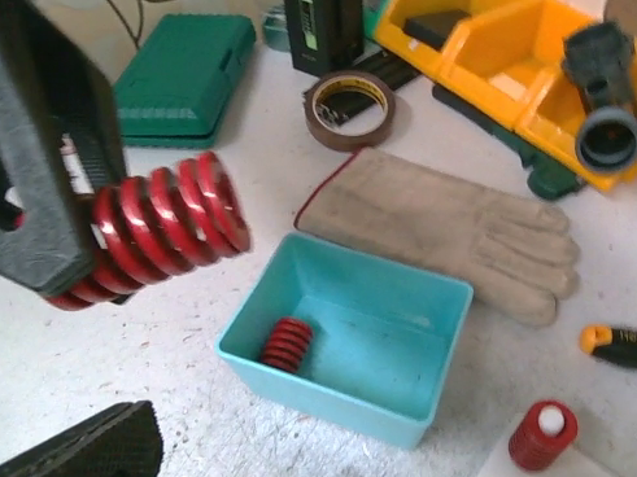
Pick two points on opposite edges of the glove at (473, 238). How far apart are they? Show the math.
True size: about 24.8 cm
Edges: (329, 178), (577, 282)
Apparent size = sqrt((577 - 329)^2 + (282 - 178)^2) = 269 px
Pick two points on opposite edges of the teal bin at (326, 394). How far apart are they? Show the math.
True size: about 11.8 cm
Edges: (313, 415), (367, 254)
Apparent size = sqrt((367 - 313)^2 + (415 - 254)^2) = 170 px
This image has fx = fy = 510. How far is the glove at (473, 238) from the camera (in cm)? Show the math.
Distance = focal length * true size / apparent size = 510 * 24.8 / 269 = 47.0 cm
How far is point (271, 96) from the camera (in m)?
0.60
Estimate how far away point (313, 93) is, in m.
0.55
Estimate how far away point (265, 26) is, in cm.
65.5
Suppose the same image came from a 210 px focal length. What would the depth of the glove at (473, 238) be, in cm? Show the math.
Distance = focal length * true size / apparent size = 210 * 24.8 / 269 = 19.4 cm
